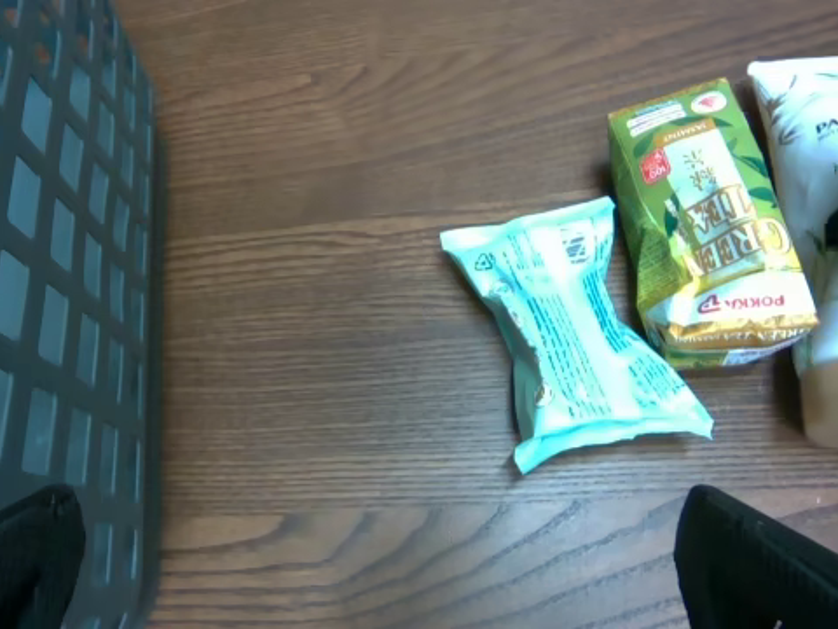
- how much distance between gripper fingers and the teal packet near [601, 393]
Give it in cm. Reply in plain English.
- Right now, the teal packet near [601, 393] is 17.3cm from the gripper tips.
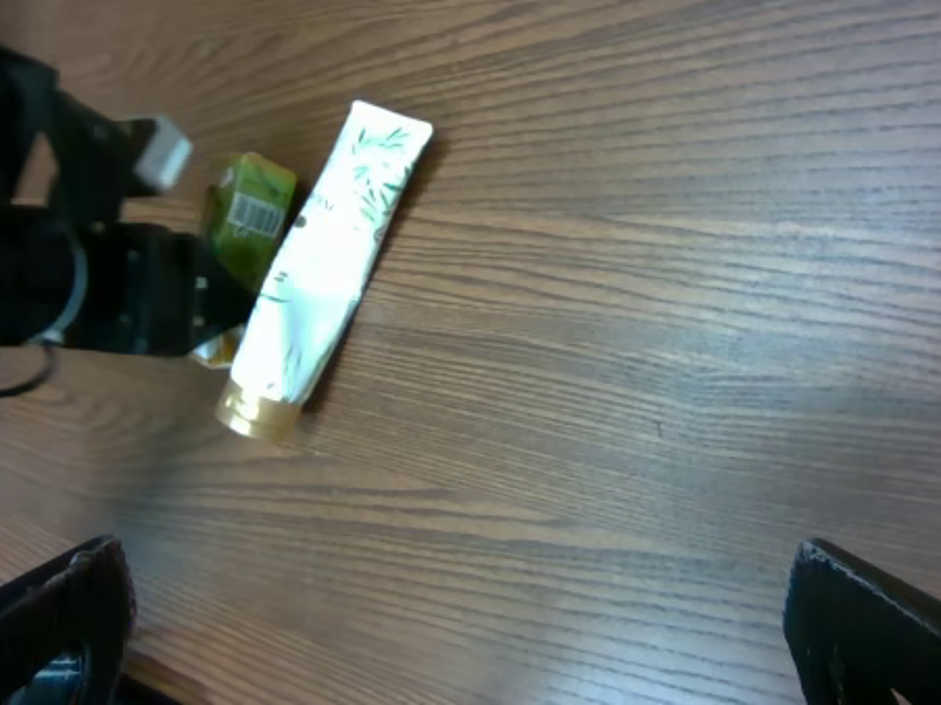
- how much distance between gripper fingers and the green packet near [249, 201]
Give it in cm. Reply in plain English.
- Right now, the green packet near [249, 201] is 36.2cm from the gripper tips.
